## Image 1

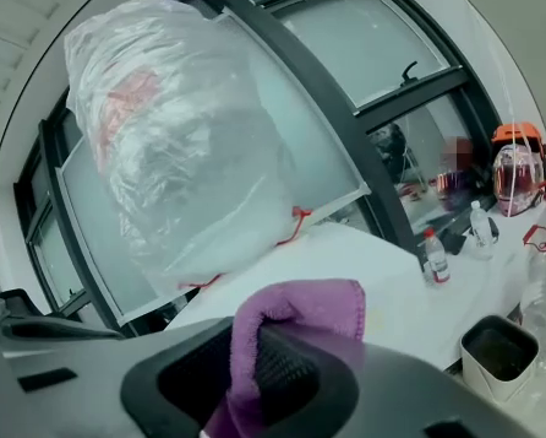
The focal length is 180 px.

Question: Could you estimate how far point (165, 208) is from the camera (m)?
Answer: Seen from the camera, point (165, 208) lies at a depth of 0.151 metres.

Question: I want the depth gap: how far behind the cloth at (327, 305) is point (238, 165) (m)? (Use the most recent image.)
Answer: Seen from the camera, point (238, 165) lies further off than the cloth at (327, 305) by about 0.074 metres.

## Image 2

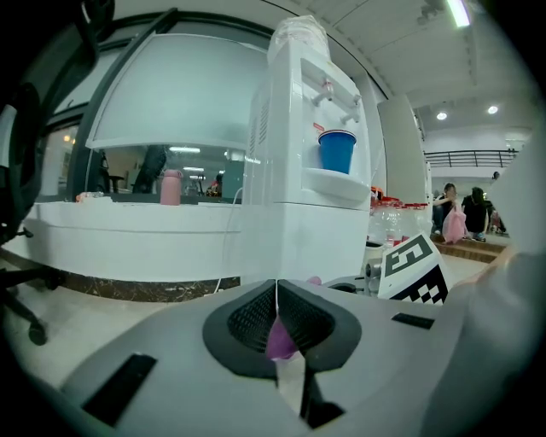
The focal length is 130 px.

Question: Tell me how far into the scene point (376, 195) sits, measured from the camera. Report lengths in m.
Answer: Point (376, 195) is at a depth of 1.099 metres.

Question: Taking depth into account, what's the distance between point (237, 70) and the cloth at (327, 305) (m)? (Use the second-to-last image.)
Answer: The segment joining point (237, 70) and the cloth at (327, 305) has a length of 0.244 metres.

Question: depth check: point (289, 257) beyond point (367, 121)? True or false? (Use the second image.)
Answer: False

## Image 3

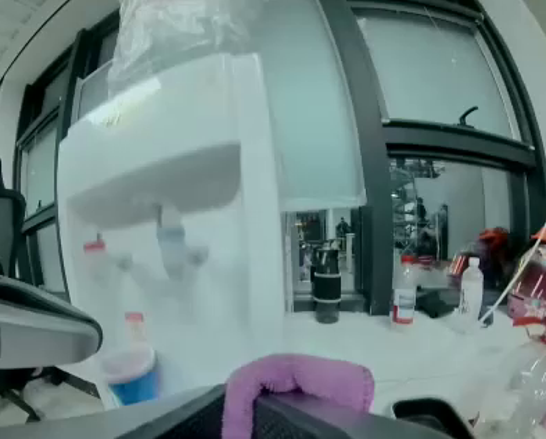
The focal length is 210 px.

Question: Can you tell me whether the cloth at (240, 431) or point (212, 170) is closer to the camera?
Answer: Of the cloth at (240, 431) and point (212, 170), nearest the camera position is the cloth at (240, 431).

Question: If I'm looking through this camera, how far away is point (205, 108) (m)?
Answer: The camera is separated from point (205, 108) by 0.183 metres.

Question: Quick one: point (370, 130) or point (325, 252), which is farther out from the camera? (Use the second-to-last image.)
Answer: Comparing how far point (325, 252) and point (370, 130) are from the camera, the farther is point (370, 130).

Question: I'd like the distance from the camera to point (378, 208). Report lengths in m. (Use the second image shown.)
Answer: In camera coordinates, point (378, 208) has a depth of 0.732 metres.

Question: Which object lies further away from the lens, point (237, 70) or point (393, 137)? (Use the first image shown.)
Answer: Looking at point (237, 70) and point (393, 137), the one further back is point (393, 137).

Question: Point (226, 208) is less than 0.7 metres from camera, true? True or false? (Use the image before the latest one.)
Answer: True

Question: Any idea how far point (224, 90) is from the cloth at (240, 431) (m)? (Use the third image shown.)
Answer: distance from point (224, 90) to the cloth at (240, 431) is roughly 0.244 metres

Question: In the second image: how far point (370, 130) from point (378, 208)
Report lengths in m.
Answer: As the crow flies, point (370, 130) to point (378, 208) is 1.213 metres.

